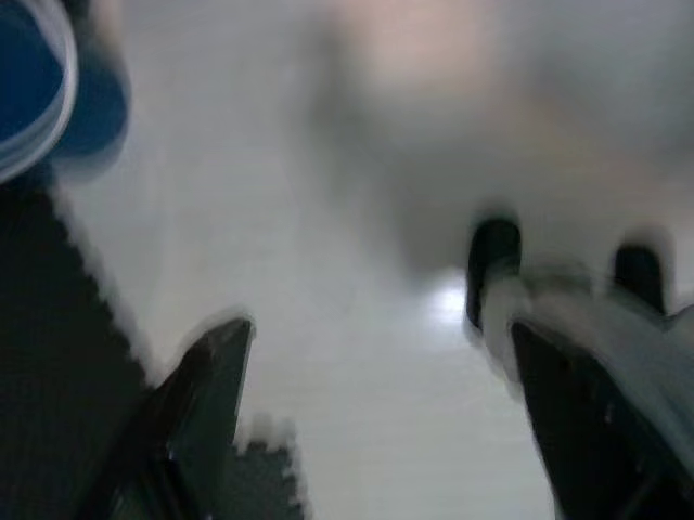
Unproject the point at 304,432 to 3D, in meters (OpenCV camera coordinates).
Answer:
(-0.082, 0.306, 0.776)

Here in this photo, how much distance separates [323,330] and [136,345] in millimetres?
343

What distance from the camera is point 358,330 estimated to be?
2.366 ft

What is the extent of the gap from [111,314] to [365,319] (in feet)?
1.471

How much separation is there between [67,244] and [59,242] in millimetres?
15

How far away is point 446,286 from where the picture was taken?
0.690 m

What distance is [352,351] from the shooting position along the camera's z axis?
0.731 metres

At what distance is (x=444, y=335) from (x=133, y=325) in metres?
0.546

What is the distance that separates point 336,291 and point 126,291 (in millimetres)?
392

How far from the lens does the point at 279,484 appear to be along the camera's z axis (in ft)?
2.486

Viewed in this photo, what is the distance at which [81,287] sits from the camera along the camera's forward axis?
0.748m

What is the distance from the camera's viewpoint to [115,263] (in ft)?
2.615

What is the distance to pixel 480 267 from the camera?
651 mm

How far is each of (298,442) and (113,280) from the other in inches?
17.50

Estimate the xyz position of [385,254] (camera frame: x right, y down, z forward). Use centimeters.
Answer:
(5.4, -0.8, 69.5)

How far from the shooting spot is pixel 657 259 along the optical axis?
647mm

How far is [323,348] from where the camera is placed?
2.412 ft

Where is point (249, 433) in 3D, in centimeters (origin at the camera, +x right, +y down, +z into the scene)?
(-18.2, 31.6, 79.6)
